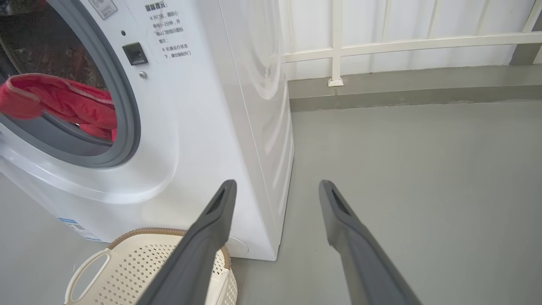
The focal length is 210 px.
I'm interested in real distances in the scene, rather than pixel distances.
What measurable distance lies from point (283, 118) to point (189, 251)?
511 mm

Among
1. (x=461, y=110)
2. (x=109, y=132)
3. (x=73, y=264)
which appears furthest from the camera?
(x=461, y=110)

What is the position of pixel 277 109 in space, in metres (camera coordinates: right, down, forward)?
(0.019, -0.100, 0.479)

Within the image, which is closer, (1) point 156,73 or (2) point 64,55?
(1) point 156,73

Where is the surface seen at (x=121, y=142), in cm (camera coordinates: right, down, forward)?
(-23.4, -1.6, 32.3)

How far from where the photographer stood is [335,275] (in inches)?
17.16

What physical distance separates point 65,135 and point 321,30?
994 mm

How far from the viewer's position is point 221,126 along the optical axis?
0.817 ft

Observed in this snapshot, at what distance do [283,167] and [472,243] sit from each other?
1.493 feet

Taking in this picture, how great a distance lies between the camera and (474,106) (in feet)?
2.642

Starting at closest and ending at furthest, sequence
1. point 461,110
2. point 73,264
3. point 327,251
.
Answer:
point 327,251 → point 73,264 → point 461,110

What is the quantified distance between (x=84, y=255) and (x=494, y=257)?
1.044m

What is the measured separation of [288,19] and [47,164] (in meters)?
0.967

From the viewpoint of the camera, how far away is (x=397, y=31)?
0.897m

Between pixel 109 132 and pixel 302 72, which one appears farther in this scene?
pixel 302 72

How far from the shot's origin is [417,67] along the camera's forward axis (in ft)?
3.325

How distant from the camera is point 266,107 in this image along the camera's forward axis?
0.391m

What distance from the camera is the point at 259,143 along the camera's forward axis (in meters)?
0.350

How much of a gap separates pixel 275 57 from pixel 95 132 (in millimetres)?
413

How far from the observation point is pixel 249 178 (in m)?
0.305

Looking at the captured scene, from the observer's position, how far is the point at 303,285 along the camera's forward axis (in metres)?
0.432

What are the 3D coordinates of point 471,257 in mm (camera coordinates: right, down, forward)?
(424, 221, 410)

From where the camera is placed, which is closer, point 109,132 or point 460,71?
point 109,132
